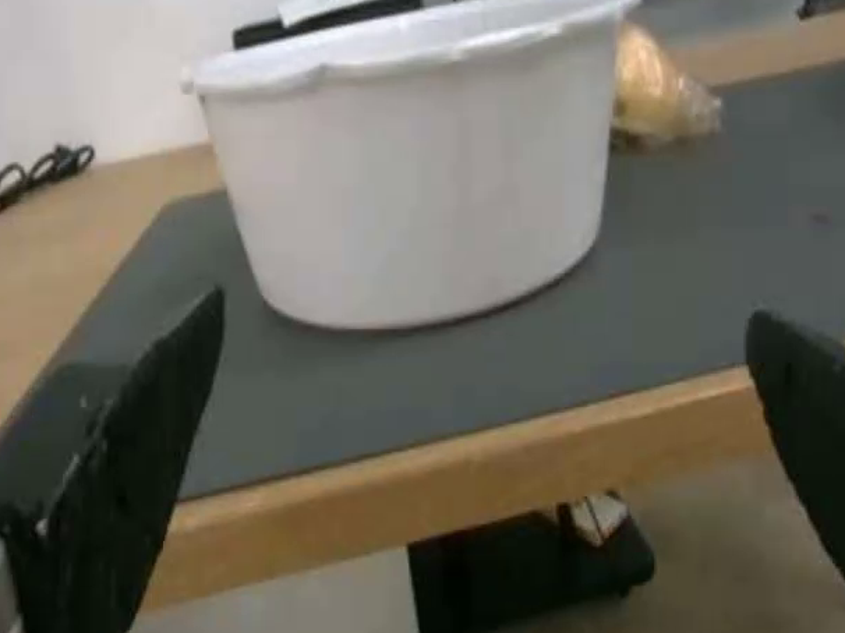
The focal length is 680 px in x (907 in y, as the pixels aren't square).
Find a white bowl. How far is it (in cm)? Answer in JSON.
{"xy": [416, 162], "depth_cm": 27.5}
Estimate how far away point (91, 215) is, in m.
0.611
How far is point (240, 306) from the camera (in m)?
0.372
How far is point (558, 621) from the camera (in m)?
1.254
